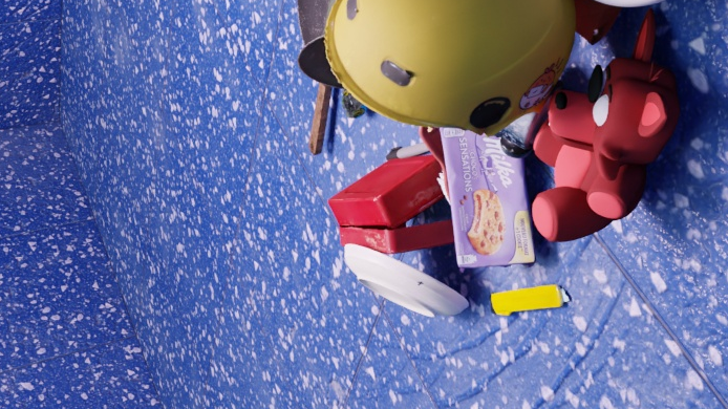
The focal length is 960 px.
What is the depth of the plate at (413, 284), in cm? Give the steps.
Edge pixels: (343, 251), (464, 310)
Real size across the line of sight ~ 17.8 cm
Apparent size = sqrt((464 - 343)**2 + (310 - 251)**2) = 135 px
Distance from the camera = focal length * real size / apparent size = 960 * 17.8 / 135 = 126.6 cm
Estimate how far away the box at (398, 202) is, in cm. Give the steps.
Edge pixels: (335, 217), (443, 194)
Real size across the line of sight ~ 14.9 cm
Apparent size = sqrt((443 - 335)**2 + (217 - 194)**2) = 110 px
Distance from the camera = focal length * real size / apparent size = 960 * 14.9 / 110 = 130.0 cm
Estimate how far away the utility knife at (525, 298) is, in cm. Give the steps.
Edge pixels: (491, 305), (566, 294)
Real size across the line of sight ~ 9.2 cm
Apparent size = sqrt((566 - 491)**2 + (305 - 294)**2) = 76 px
Distance from the camera = focal length * real size / apparent size = 960 * 9.2 / 76 = 116.2 cm
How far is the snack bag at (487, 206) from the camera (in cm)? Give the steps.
Edge pixels: (468, 131), (487, 266)
Real size across the line of sight ~ 16.0 cm
Apparent size = sqrt((487 - 468)**2 + (266 - 131)**2) = 136 px
Distance from the camera = focal length * real size / apparent size = 960 * 16.0 / 136 = 112.9 cm
